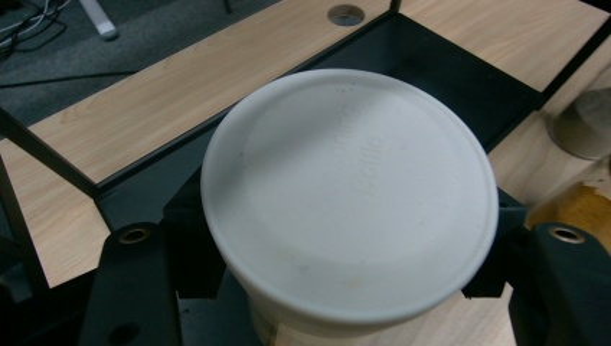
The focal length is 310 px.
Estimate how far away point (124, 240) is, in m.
0.072
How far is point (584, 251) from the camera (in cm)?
6.6
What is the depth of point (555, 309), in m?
0.058
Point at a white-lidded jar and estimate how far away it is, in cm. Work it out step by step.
Position in the image: (349, 195)
Endpoints: (289, 76), (410, 318)
Apparent size = √((410 − 289)² + (318 − 76)²) = 271 px
Actual size ≈ 6.9 cm
Depth = focal length × actual size / apparent size = 310 × 6.9 / 271 = 7.9 cm
